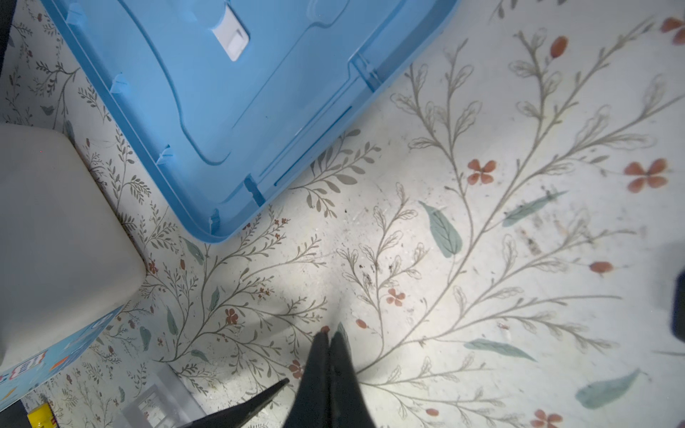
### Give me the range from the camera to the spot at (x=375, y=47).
129 millimetres

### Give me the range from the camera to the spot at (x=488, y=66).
117 millimetres

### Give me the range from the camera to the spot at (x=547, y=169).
116 millimetres

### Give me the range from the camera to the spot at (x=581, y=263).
118 millimetres

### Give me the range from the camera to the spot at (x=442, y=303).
147 millimetres

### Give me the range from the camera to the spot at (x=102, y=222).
237 millimetres

